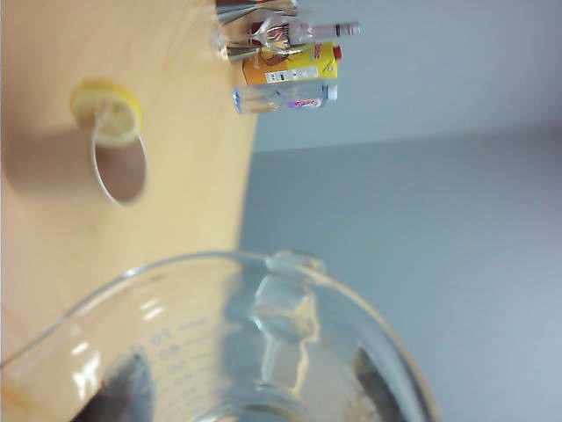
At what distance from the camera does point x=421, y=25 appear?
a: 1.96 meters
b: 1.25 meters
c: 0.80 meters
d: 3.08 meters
a

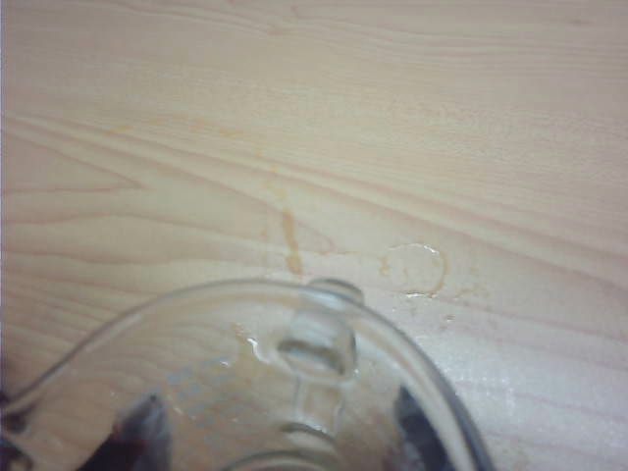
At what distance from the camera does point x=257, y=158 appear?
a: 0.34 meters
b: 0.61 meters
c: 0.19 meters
c

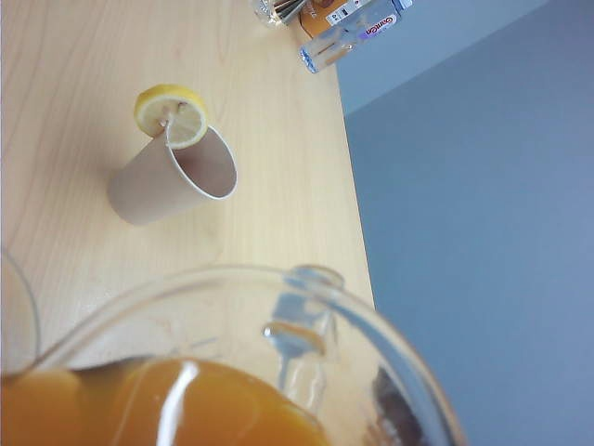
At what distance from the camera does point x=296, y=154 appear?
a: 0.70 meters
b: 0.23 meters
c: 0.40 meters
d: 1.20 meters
a

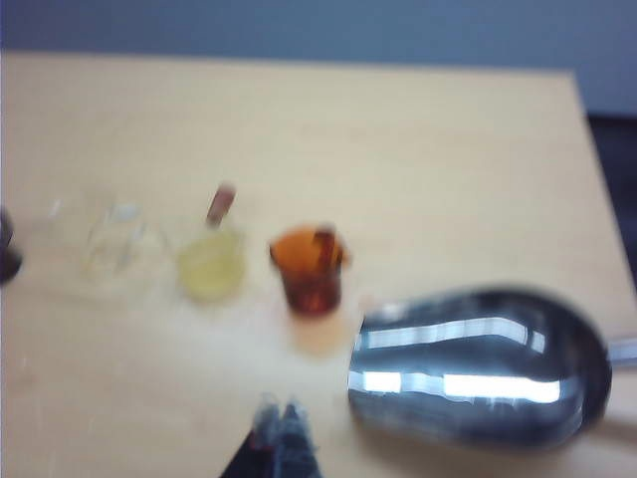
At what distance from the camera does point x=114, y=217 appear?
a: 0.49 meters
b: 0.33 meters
a

